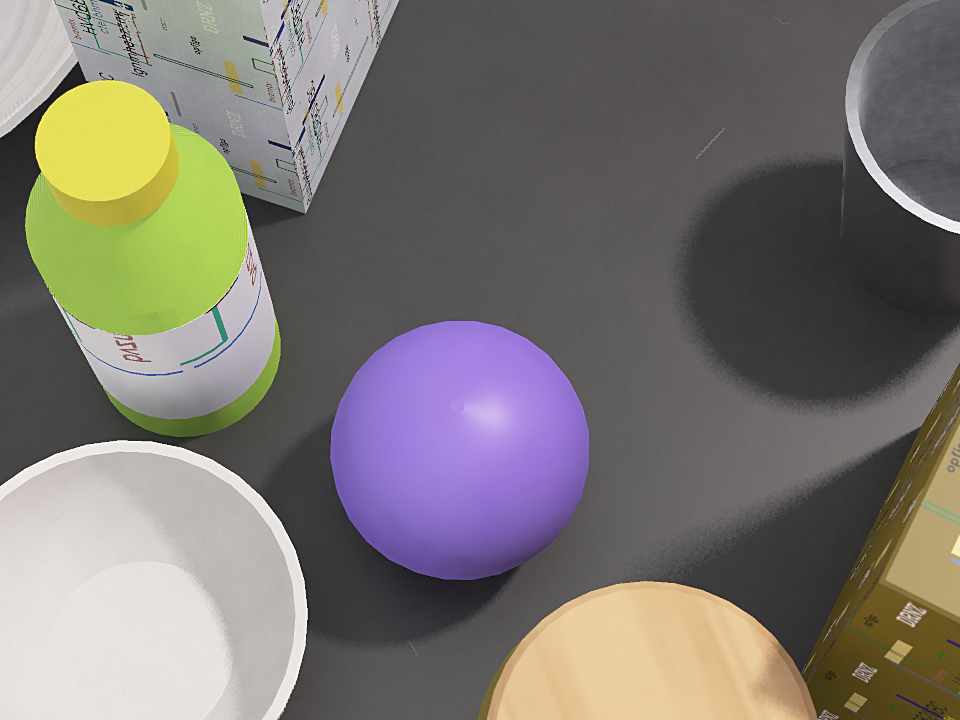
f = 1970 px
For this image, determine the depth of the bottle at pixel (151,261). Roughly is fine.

45 cm

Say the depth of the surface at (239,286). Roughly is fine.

48 cm

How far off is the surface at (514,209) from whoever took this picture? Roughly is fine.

57 cm

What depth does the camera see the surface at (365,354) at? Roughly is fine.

55 cm

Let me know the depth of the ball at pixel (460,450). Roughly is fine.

47 cm

